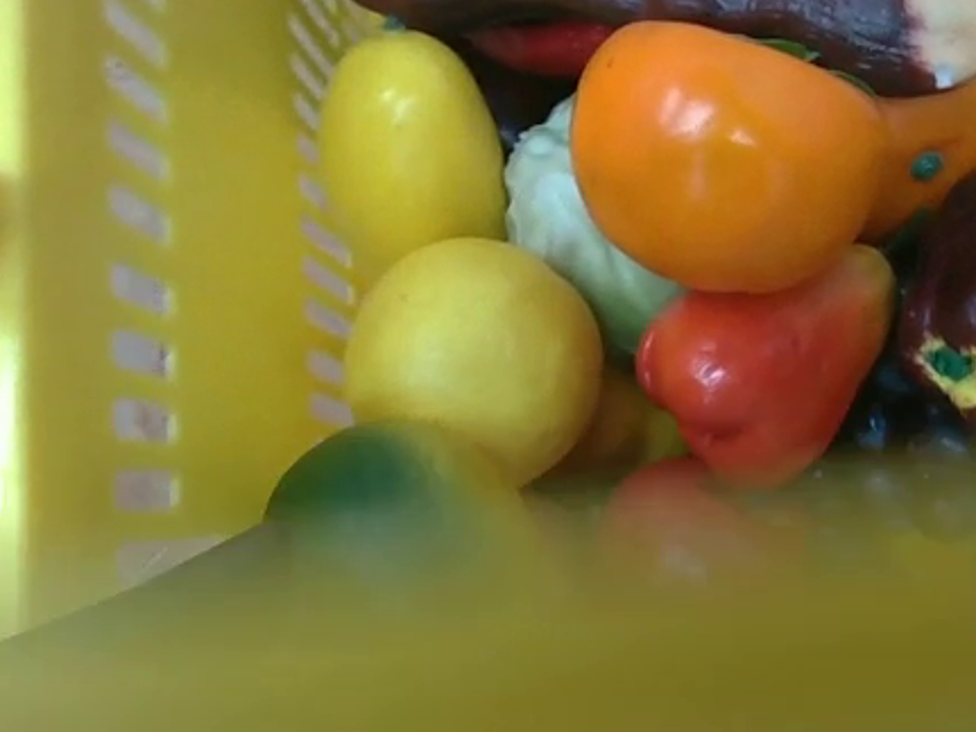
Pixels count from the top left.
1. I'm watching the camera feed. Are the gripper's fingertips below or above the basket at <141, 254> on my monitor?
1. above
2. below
2
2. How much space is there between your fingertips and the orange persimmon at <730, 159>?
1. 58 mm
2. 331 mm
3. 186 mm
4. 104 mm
4
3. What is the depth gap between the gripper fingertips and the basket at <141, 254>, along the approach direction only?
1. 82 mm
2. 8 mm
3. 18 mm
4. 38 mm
1
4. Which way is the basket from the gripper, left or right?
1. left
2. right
1
